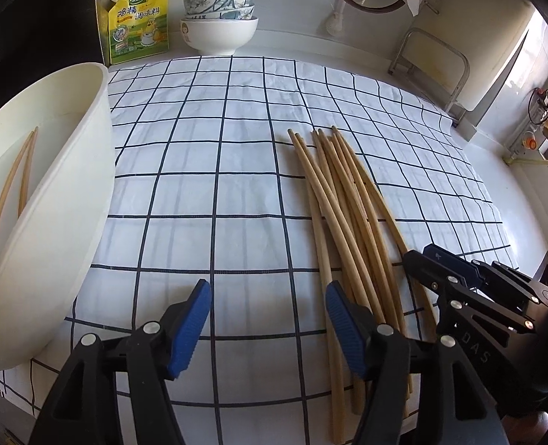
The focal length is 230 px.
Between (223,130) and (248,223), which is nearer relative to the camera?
(248,223)

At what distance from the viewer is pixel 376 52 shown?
0.41 m

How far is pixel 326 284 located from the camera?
133mm

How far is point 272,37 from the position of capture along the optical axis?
14.43 inches

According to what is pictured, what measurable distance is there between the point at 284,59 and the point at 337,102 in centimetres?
11.0

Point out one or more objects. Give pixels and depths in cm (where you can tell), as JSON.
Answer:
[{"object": "white tub", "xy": [64, 207]}, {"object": "pouch", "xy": [139, 24]}, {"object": "checked cloth", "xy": [202, 185], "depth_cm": 16.0}]

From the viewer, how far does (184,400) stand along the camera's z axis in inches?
3.39

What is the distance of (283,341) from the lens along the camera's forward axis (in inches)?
4.48

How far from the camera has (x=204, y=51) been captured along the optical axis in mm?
295

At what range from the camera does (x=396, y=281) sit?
5.75 inches

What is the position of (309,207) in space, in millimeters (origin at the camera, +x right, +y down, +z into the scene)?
(26, -11, 165)

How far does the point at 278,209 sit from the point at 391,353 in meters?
0.12

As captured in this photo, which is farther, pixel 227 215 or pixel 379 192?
pixel 379 192

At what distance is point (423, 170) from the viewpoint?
0.23 meters

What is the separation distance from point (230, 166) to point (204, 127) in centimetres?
6.1

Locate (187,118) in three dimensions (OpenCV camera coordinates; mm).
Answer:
(-86, -105, 201)

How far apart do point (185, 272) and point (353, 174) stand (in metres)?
0.15

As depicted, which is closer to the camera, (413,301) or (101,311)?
(101,311)
